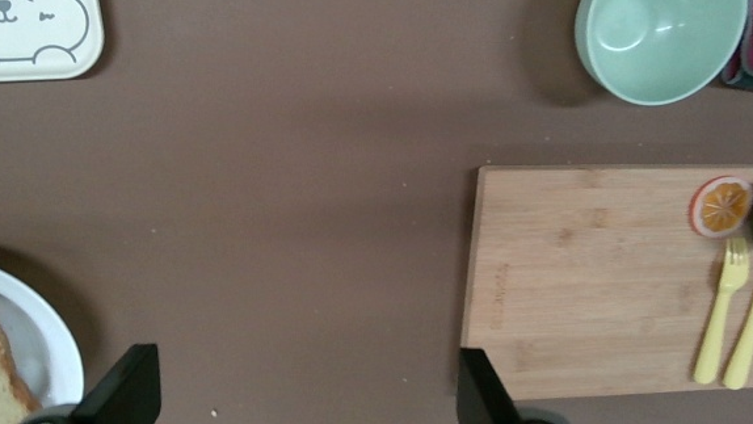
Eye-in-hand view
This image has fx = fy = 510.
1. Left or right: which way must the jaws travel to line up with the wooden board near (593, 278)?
Right.
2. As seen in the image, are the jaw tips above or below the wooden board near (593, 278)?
Below.
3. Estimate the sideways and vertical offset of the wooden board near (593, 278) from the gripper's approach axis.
Right: 241 mm and down: 70 mm.
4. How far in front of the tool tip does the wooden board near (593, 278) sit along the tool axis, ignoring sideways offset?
293 mm.
